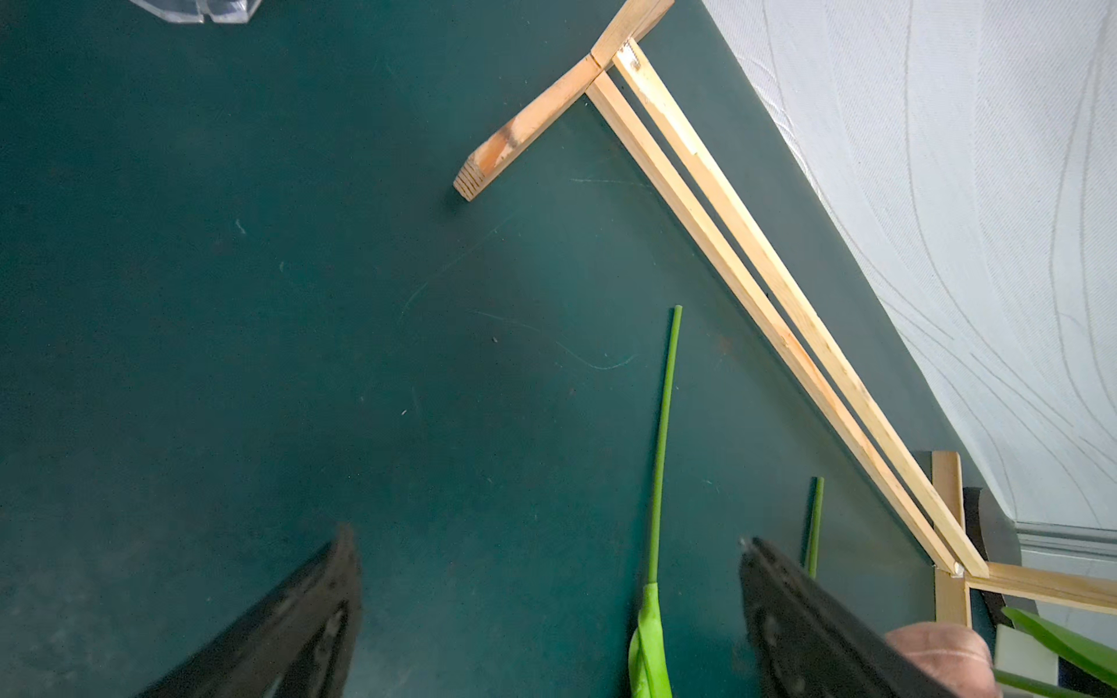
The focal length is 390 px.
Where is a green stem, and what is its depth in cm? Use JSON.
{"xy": [669, 376], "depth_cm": 25.2}
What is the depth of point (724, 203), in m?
0.264
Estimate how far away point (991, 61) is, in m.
0.350
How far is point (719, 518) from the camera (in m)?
0.252
